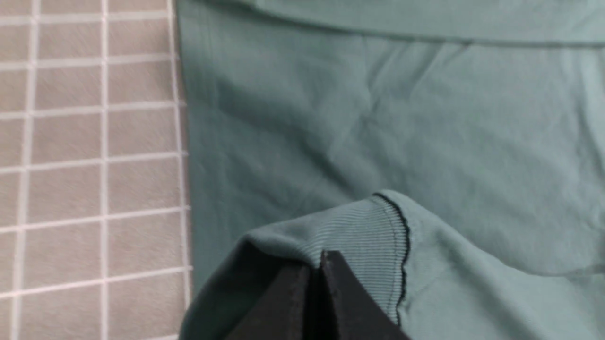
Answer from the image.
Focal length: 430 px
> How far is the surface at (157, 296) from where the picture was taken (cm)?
26.7 centimetres
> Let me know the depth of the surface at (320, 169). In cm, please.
31.1 centimetres
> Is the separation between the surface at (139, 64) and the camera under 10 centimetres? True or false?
false
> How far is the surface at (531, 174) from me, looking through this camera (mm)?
331 millimetres
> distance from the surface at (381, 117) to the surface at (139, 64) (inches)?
7.4 inches
